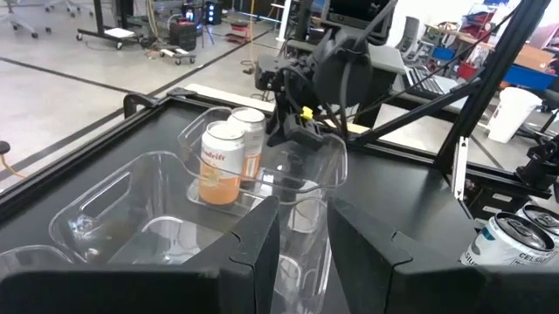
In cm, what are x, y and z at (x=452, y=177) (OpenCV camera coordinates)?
(42.0, 4.3, 68.9)

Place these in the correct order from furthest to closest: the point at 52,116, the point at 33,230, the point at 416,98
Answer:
1. the point at 52,116
2. the point at 416,98
3. the point at 33,230

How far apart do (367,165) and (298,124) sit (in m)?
0.378

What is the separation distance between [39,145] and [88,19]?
164.77 inches

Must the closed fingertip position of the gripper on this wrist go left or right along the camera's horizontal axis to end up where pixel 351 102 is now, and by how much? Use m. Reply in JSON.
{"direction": "right", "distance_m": 0.067}

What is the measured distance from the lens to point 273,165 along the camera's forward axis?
0.603 metres

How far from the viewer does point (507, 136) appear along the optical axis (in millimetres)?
3481

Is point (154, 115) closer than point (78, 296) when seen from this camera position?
No

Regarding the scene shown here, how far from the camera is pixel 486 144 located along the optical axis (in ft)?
10.905

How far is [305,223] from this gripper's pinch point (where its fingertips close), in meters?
0.373

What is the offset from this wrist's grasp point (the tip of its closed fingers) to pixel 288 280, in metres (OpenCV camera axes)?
(-0.001, 0.141, 0.264)

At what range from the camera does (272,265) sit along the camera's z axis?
3.19 inches

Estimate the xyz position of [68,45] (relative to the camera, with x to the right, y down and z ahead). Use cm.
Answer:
(-311.0, -166.9, 407.9)

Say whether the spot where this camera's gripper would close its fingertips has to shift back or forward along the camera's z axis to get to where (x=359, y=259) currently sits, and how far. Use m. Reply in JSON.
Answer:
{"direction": "back", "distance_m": 0.034}

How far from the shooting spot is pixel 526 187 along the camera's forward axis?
2.525 feet

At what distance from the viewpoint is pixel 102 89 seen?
3.115 meters

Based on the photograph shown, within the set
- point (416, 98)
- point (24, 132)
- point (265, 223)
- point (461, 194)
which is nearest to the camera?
point (265, 223)

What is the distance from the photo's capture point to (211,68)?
4.240 meters

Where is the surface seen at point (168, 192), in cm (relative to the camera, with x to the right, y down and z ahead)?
(-16.9, 4.8, 42.0)

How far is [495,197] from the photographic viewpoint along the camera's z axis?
79.4cm

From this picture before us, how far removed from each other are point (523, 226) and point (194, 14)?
558.7 cm

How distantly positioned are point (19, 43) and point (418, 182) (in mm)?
5257

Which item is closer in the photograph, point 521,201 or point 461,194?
point 461,194

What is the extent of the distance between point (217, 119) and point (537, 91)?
4460 millimetres

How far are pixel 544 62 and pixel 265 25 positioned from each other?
4418 mm

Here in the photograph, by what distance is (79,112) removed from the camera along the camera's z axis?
8.528 ft

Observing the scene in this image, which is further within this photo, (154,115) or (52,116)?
(52,116)
